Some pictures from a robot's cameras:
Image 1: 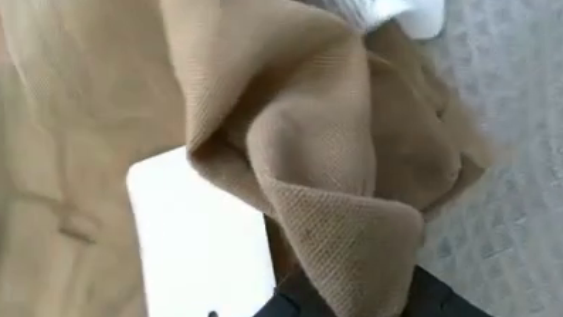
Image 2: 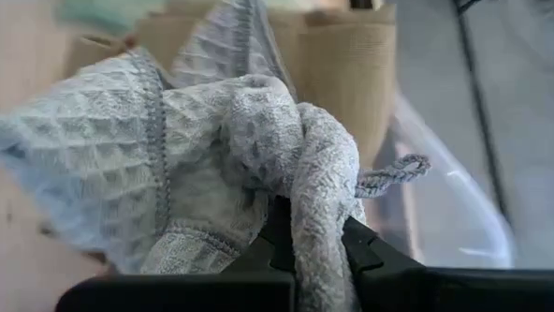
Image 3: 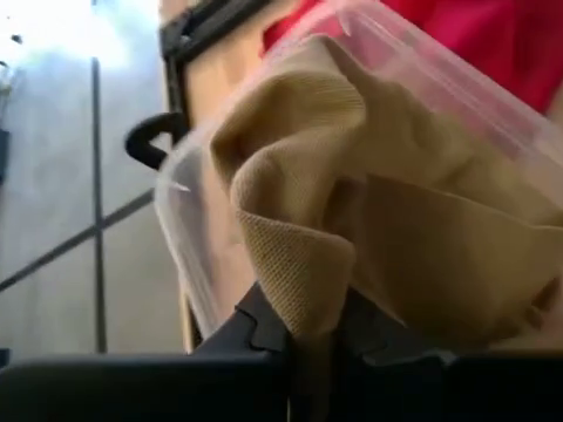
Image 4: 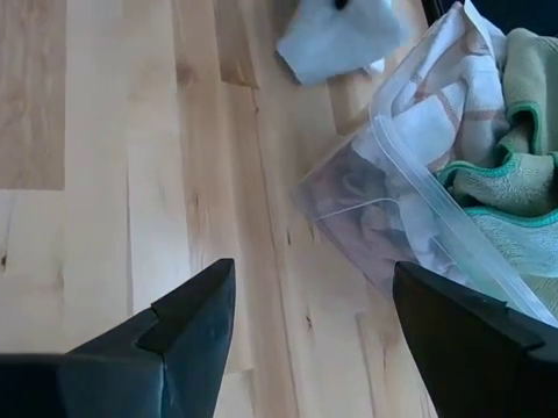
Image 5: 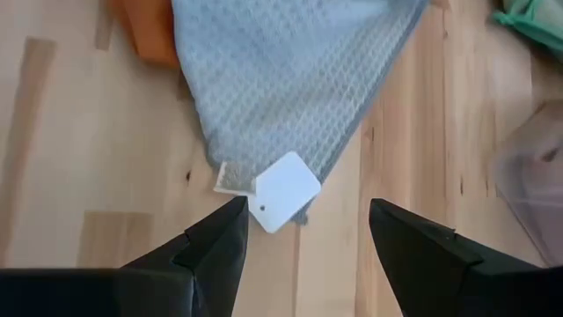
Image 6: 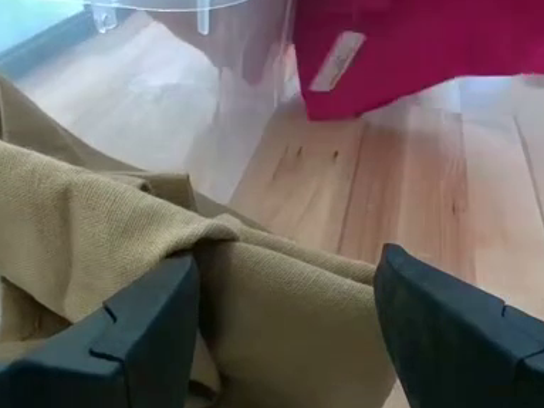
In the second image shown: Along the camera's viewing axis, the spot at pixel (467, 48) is 160.3 cm out.
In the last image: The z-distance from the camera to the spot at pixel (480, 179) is 32.6 cm.
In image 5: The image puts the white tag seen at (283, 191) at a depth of 19.6 cm.
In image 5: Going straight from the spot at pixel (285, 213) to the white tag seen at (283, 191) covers 1.5 cm.
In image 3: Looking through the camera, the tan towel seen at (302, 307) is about 7.2 cm away.
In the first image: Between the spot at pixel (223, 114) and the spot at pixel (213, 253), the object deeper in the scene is the spot at pixel (213, 253).
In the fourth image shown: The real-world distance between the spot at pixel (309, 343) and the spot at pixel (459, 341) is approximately 27.0 cm.
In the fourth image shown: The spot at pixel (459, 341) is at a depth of 7.5 cm.
